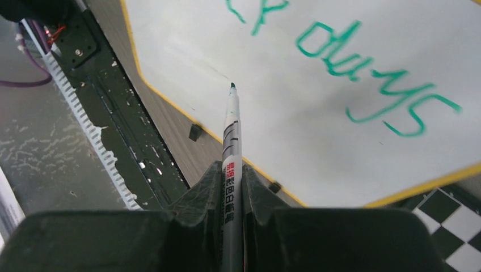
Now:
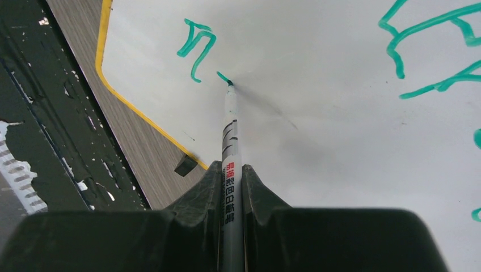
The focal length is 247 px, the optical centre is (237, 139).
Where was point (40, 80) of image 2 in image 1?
[114, 98]
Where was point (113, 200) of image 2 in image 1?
[161, 174]
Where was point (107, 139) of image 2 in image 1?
[153, 130]
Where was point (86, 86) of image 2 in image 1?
[138, 97]
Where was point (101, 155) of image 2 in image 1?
[150, 142]
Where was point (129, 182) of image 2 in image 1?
[168, 159]
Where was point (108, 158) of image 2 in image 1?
[154, 144]
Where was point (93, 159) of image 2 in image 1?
[146, 145]
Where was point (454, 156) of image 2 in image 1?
[303, 69]
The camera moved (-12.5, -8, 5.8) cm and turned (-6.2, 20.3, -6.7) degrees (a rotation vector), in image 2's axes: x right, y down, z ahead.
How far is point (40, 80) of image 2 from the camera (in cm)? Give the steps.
Match in image 1: (114, 98)
Lens distortion: small
With the camera's turn undone = (114, 98) rotated by (6.2, -20.3, 6.7) degrees = (-23, 27)
Shift in x = -23 - 40 = -63 px
Pixels from centre = -23 - 237 = -260 px
Depth = (focal length * move right - pixels from centre * move ahead) / shift = (247 * (-12.5) - (-260) * 5.8) / (-63) = (-3087.5 - (-1508)) / (-63) = -1579.5 / (-63) = 25.1 cm
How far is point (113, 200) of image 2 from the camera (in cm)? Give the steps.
Match in image 1: (161, 174)
Lens distortion: small
With the camera's turn undone = (161, 174) rotated by (6.2, -20.3, 6.7) degrees = (47, 134)
Shift in x = 47 - 113 = -66 px
Pixels from centre = 47 - 237 = -190 px
Depth = (focal length * move right - pixels from centre * move ahead) / shift = (247 * (-12.5) - (-190) * 5.8) / (-66) = (-3087.5 - (-1102)) / (-66) = -1985.5 / (-66) = 30.1 cm
